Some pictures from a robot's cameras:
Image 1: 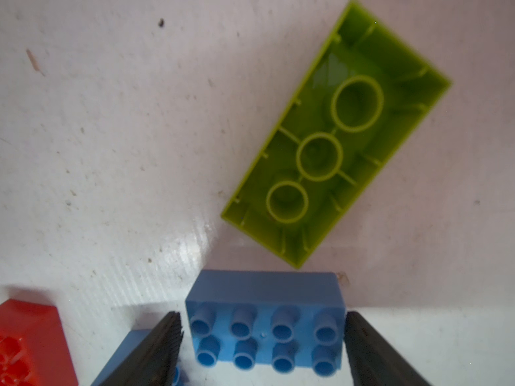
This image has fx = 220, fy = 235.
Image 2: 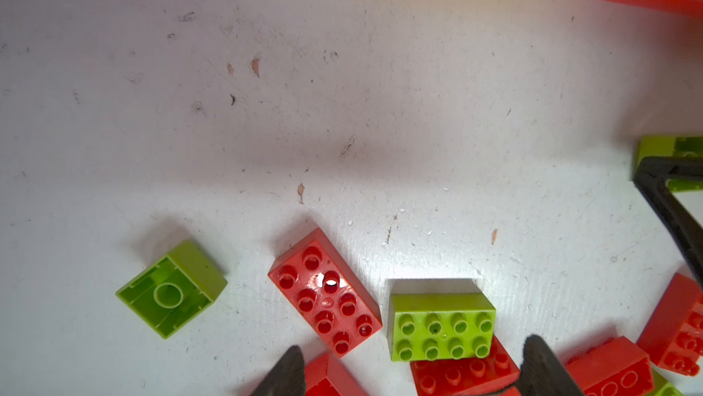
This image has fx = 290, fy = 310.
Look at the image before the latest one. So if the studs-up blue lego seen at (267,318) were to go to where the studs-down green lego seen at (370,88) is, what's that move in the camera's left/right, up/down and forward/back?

2.7 cm right; 7.2 cm up; 2.9 cm back.

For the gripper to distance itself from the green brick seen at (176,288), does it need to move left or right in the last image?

Right.

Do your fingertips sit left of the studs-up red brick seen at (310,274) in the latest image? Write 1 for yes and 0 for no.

0

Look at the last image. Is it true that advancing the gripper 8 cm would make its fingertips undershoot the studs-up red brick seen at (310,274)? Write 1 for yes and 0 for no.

0

